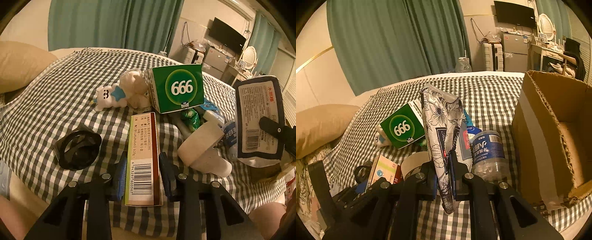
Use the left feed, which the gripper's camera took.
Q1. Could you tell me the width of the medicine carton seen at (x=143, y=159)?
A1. About 29 mm.

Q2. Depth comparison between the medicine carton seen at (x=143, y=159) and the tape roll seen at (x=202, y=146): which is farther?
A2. The tape roll is the farther one.

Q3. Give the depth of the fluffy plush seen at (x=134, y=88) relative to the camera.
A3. About 193 mm from the camera.

